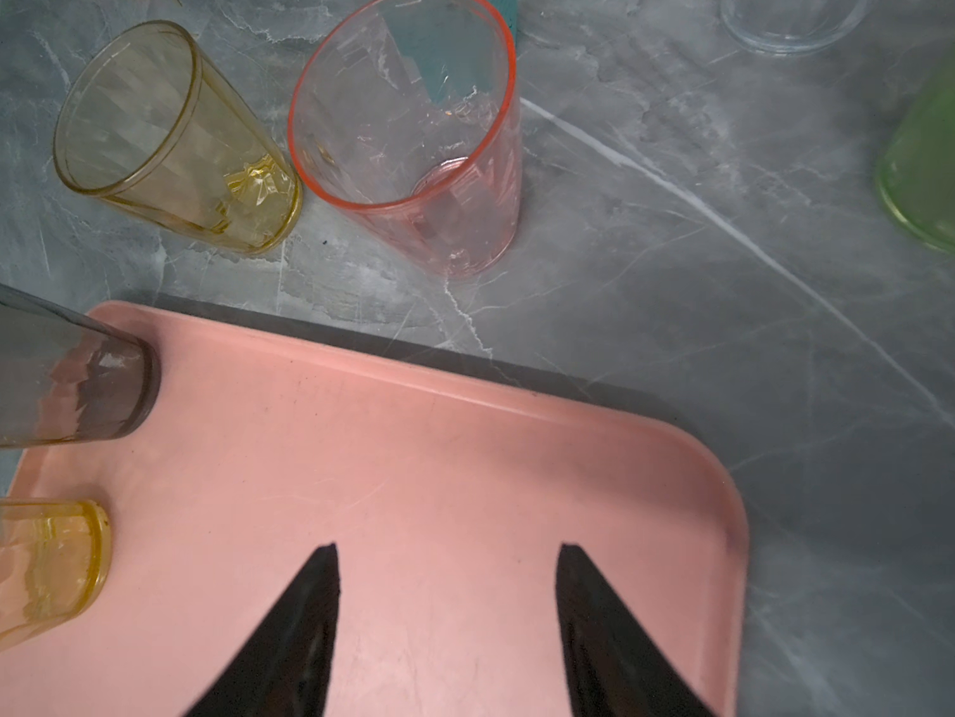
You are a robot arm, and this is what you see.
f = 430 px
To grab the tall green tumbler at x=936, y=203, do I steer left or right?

Right

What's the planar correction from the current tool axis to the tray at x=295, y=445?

74 millimetres to the left, 67 millimetres down

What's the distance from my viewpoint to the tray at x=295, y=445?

About 223 millimetres

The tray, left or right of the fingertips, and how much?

74 millimetres to the left

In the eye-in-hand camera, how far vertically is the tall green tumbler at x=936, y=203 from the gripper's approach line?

55 millimetres up

